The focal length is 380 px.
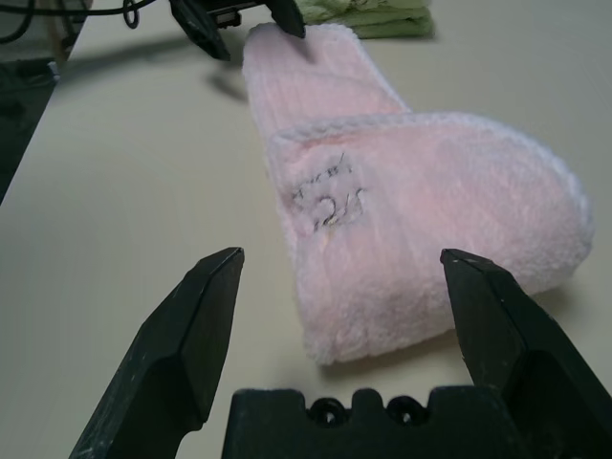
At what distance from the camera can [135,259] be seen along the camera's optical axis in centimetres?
19.1

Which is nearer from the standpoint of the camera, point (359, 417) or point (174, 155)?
point (359, 417)

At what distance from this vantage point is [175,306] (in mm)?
89

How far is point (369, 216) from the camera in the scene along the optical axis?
0.124 m

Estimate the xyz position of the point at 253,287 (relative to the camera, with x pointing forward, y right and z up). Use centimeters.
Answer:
(18.2, -2.3, -2.7)

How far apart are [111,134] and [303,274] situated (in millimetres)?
217

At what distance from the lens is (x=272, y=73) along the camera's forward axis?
314 mm

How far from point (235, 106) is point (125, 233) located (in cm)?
14.1

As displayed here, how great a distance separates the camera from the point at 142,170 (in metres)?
0.239

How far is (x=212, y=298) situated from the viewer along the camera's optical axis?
9.7 centimetres

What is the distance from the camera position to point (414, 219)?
0.404ft

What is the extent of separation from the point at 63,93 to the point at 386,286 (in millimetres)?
319

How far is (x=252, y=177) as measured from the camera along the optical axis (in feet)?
0.776

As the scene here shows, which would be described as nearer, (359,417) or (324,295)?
(359,417)

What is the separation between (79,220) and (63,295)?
50mm

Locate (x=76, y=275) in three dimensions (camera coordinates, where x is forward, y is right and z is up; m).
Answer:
(0.184, -0.110, -0.022)

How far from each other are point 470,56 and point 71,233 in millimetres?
379

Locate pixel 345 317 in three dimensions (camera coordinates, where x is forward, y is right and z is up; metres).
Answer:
(0.112, 0.013, -0.026)

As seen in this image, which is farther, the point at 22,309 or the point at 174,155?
the point at 174,155

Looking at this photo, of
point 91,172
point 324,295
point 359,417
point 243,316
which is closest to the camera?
point 359,417

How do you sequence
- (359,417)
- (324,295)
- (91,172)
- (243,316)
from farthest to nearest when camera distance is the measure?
(91,172)
(243,316)
(324,295)
(359,417)

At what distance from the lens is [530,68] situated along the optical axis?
14.04 inches

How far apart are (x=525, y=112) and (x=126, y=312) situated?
1.040 ft
